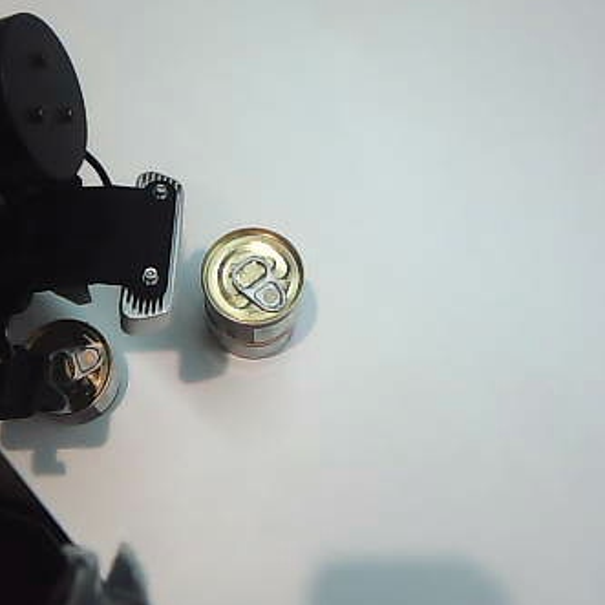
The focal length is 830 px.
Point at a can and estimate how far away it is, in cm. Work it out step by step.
Pixel: (253, 271)
Endpoints: (206, 298), (302, 287)
Size in the image = √((302 − 206)² + (298 − 287)²) = 97 px
Physical size ≈ 5.0 cm
Depth = focal length × physical size / size in the image = 830 × 5.0 / 97 = 42.8 cm
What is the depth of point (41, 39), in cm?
30.7
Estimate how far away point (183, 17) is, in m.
0.582
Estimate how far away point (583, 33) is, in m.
0.550
